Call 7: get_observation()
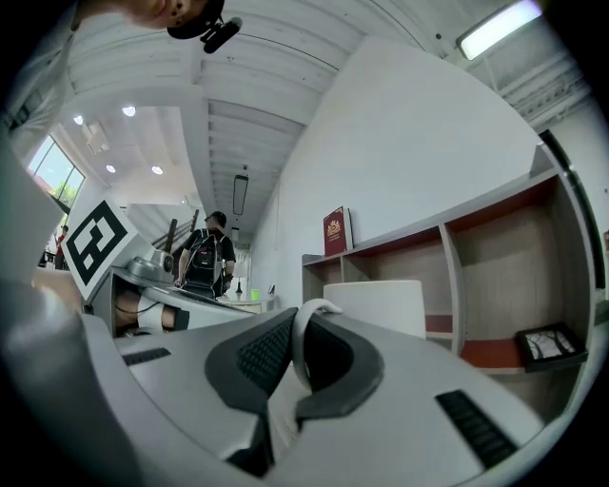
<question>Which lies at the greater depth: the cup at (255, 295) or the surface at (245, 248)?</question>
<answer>the surface at (245, 248)</answer>
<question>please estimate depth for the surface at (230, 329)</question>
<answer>67 mm</answer>
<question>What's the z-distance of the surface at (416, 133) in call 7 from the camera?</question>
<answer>343 mm</answer>
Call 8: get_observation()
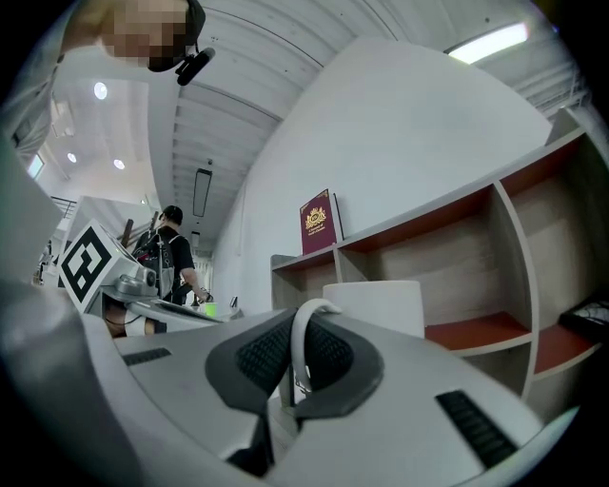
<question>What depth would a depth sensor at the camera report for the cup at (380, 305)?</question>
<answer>89 mm</answer>
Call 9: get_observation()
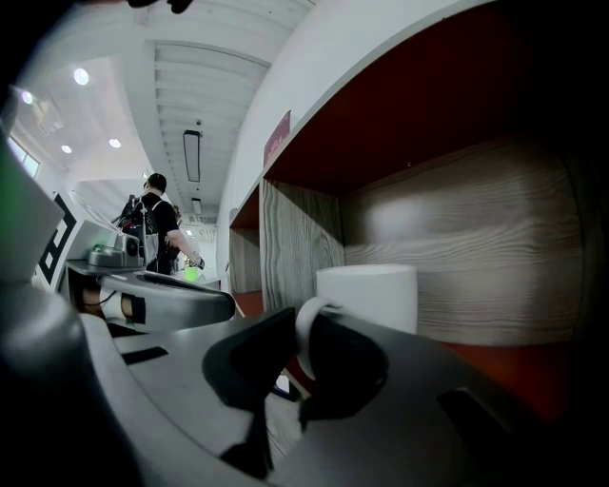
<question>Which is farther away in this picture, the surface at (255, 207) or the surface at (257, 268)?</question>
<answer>the surface at (257, 268)</answer>
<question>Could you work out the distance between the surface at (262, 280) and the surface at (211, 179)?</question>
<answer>3372 mm</answer>
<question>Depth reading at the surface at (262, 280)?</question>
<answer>149 mm</answer>
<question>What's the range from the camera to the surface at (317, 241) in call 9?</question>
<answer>194 mm</answer>
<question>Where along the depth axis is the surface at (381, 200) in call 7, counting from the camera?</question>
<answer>483 mm</answer>
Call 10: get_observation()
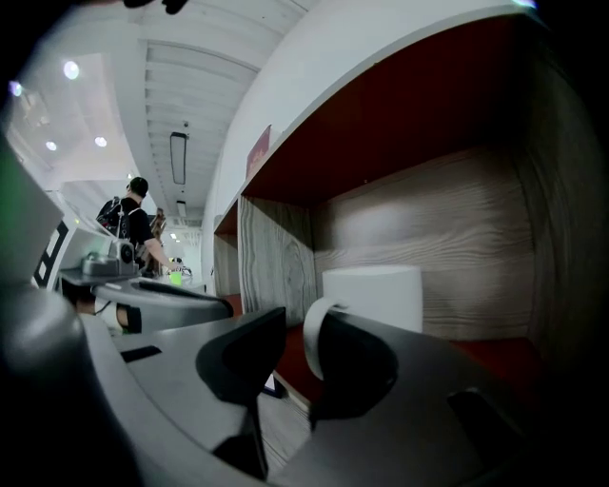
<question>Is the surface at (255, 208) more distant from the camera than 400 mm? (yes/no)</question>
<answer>no</answer>
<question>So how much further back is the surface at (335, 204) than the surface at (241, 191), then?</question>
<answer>44 mm</answer>
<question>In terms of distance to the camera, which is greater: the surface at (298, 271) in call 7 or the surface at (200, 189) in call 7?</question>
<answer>the surface at (200, 189) in call 7</answer>
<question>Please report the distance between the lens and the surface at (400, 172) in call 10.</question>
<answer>147 mm</answer>
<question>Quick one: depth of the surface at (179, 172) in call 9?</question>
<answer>2148 mm</answer>
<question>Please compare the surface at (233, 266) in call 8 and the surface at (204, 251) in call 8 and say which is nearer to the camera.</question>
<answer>the surface at (233, 266) in call 8</answer>
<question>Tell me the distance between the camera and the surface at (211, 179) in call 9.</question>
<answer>2595 mm</answer>
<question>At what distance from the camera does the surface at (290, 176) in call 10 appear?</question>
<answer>156 mm</answer>
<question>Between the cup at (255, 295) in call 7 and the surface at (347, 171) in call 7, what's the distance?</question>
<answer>1013 mm</answer>
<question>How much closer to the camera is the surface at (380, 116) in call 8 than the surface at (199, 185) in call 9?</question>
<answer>2350 mm</answer>
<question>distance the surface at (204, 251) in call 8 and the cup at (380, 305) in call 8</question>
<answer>4556 mm</answer>
